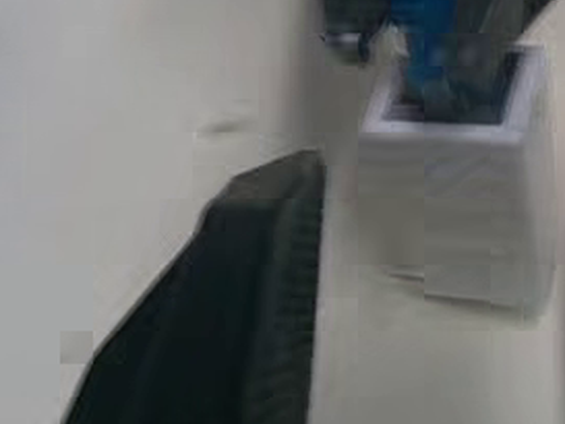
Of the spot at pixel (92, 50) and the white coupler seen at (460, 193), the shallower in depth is the white coupler seen at (460, 193).
